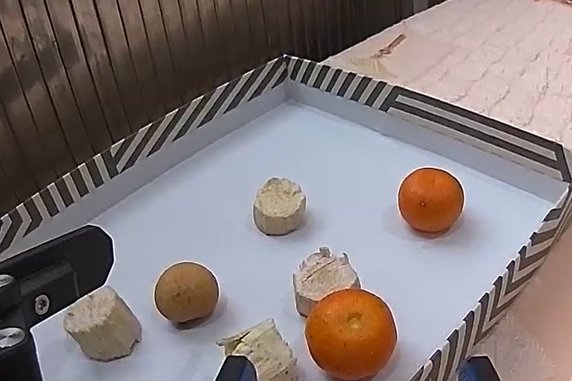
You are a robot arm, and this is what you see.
Determine whether the larger orange near (352, 327) is wider than 2 cm.

yes

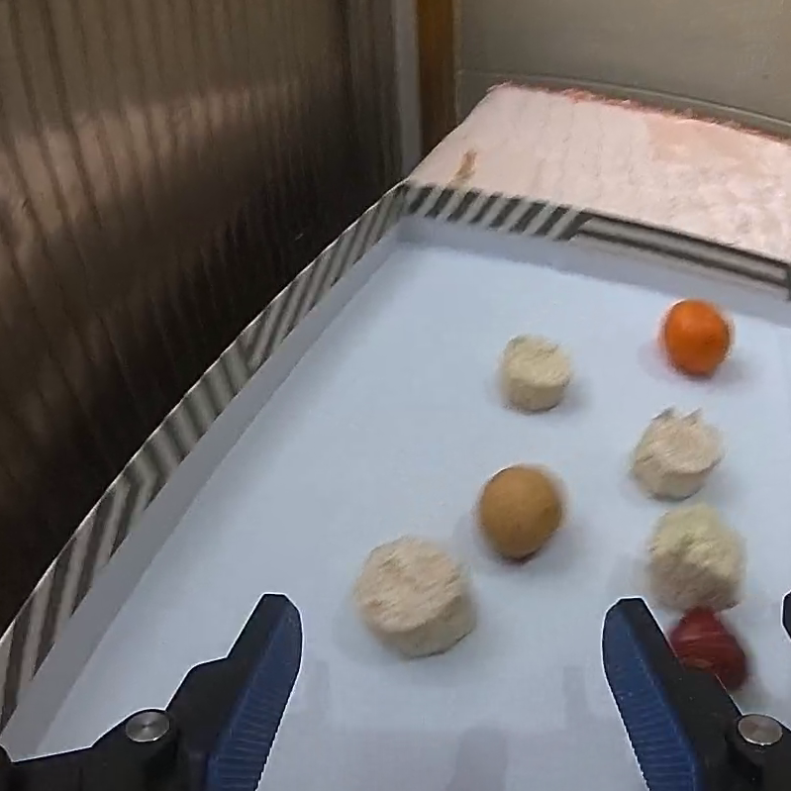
Determine whether the brown round fruit near (520, 503) is wider than 1.5 cm.

yes

